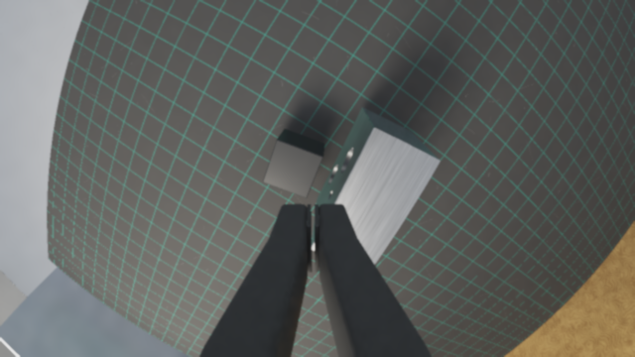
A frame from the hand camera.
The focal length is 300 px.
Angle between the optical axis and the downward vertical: 22 degrees
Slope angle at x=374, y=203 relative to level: 0 degrees
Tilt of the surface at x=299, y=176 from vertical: 90 degrees
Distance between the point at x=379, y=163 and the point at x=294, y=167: 8 centimeters
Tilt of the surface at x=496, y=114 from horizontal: 0 degrees
